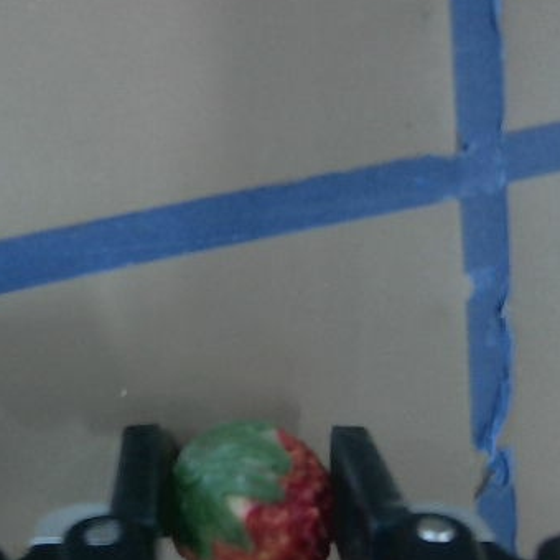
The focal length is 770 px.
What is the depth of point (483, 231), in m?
0.151
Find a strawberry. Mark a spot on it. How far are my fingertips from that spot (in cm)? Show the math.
Where the fingertips would meet: at (247, 476), depth ≈ 15.9 cm
Strawberry: at (251, 488), depth ≈ 12.8 cm
Forward = object depth - fingertip depth = 12.8 - 15.9 = -3.1 cm
Right of the fingertips ≈ -0.2 cm
Down from the fingertips ≈ -0.6 cm
Distance = √(forward² + right² + down²) = √((-3.1)² + (-0.2)² + (-0.6)²) = 3.2 cm
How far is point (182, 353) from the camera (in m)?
0.148
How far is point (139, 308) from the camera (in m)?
0.144
